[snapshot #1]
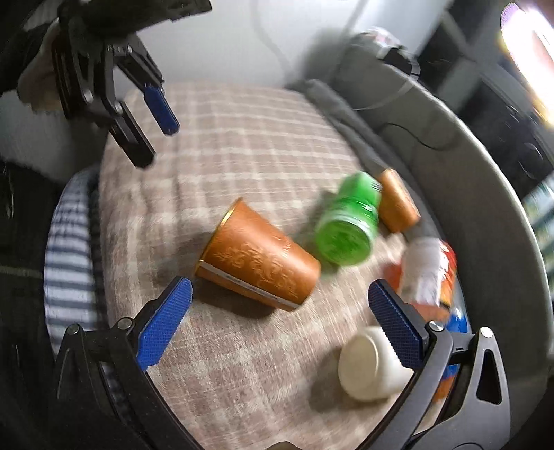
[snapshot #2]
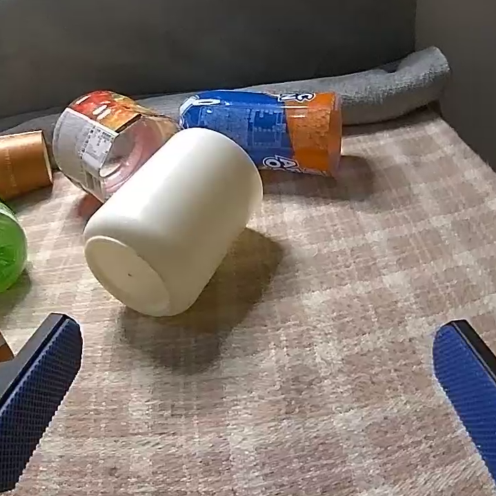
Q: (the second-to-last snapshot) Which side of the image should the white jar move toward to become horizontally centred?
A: left
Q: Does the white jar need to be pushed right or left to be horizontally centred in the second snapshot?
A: right
